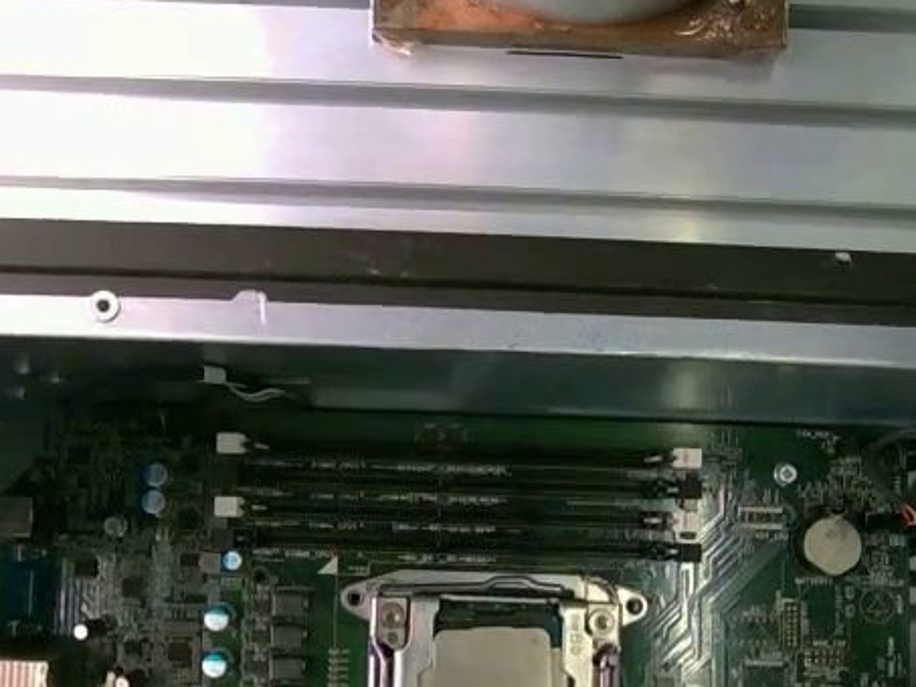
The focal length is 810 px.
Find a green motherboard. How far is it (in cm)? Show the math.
Position in the image: (267, 595)
Edges: (51, 660), (906, 650)
Span in pixels = √((906 - 51)² + (660 - 650)²) = 855 px
Actual span ≈ 28.3 cm
Distance = focal length × actual span / span in pixels = 810 × 28.3 / 855 = 26.8 cm
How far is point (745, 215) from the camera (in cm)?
30.7
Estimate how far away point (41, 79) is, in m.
0.302
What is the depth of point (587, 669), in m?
0.263
